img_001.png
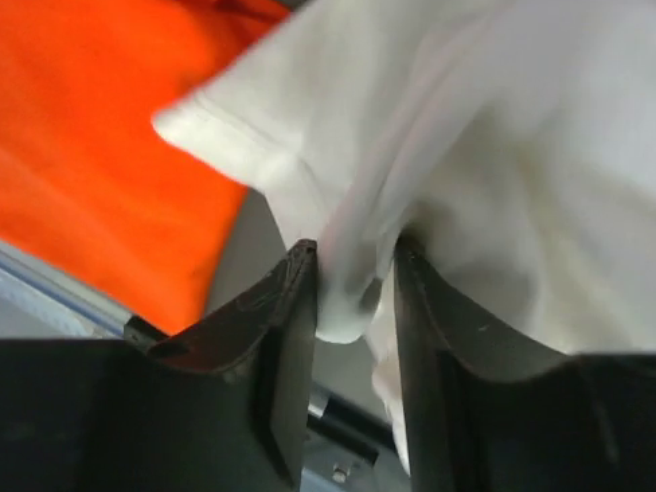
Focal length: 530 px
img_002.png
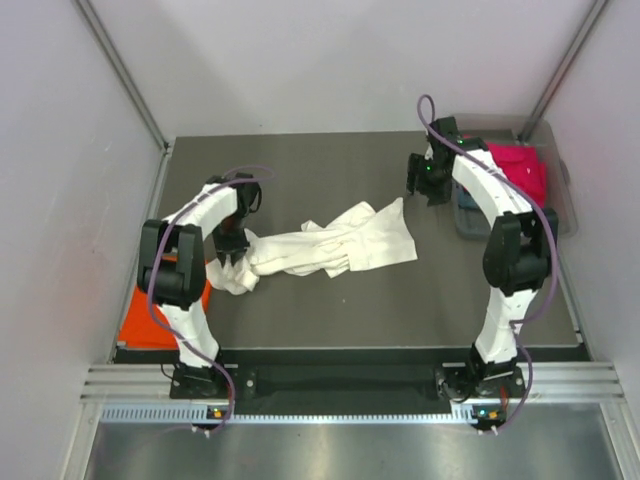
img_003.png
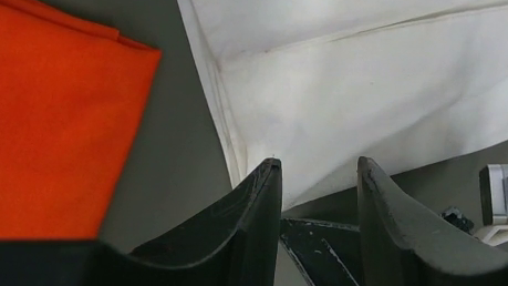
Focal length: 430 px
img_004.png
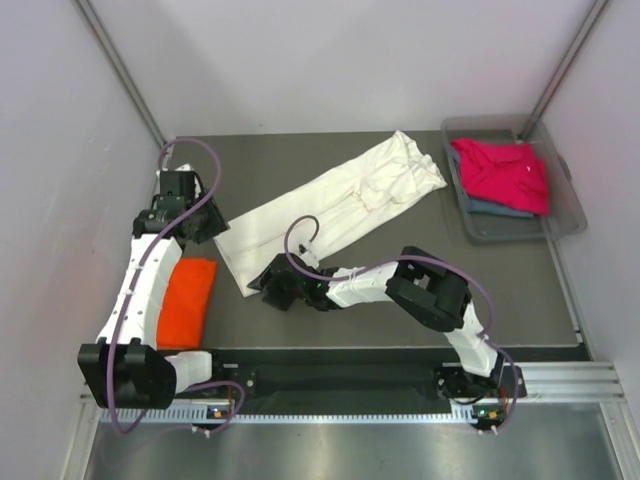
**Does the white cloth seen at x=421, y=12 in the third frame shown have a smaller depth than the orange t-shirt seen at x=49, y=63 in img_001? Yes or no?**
no

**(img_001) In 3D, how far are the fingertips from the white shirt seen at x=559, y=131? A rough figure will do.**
6cm

